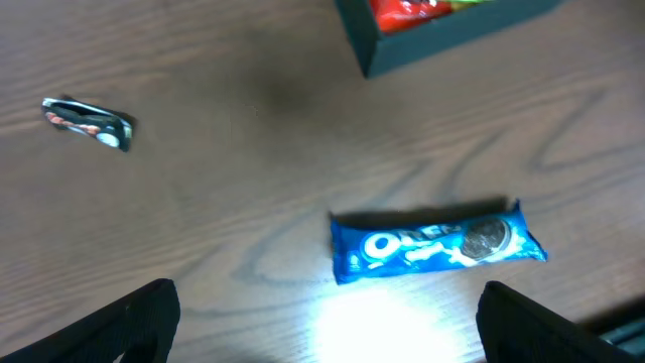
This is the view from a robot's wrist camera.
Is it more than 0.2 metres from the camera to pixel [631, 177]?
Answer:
yes
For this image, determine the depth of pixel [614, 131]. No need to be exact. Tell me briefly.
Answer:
Somewhere near 0.32 metres.
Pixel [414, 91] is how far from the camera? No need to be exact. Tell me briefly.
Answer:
About 0.33 metres.
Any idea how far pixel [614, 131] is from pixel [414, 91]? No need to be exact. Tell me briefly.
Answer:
Straight line: 0.20 metres.
